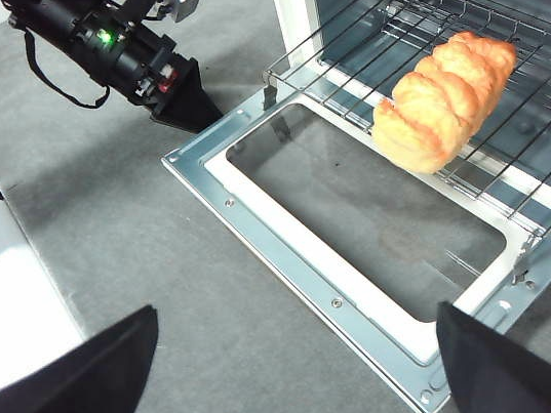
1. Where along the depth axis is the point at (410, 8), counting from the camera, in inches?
18
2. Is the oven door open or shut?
Open
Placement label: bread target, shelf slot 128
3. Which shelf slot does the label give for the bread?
Slot 128
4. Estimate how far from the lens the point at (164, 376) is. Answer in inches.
13
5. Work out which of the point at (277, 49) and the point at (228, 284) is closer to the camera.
point at (228, 284)
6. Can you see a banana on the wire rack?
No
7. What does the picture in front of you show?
A golden-brown loaf sits on the wire rack of a small oven with its glass door lowered, with a black robot gripper at the upper left and two dark, blurry fingers at the bottom edge.
